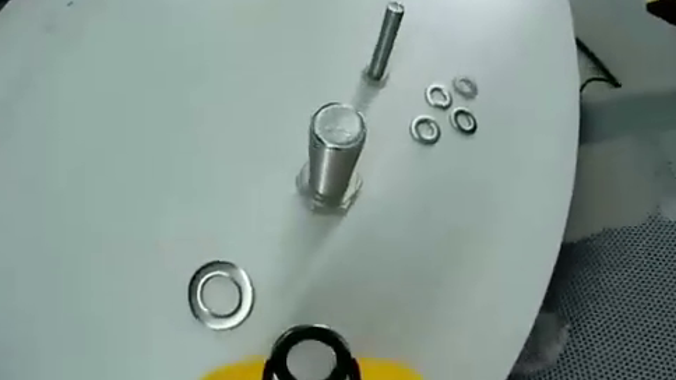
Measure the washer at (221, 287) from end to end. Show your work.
Actual size ≈ 3.7 cm
Edges: (221, 261), (221, 329)
Size in pixels = 329 − 261 = 68 px
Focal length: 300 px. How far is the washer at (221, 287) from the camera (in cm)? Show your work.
Depth = focal length × actual size ÷ size in pixels = 300 × 3.7 ÷ 68 = 16.3 cm
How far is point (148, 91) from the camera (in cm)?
17.6
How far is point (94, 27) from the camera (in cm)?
19.7
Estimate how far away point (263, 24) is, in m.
0.184
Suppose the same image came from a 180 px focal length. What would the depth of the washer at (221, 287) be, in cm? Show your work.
Depth = focal length × actual size ÷ size in pixels = 180 × 3.7 ÷ 68 = 9.8 cm
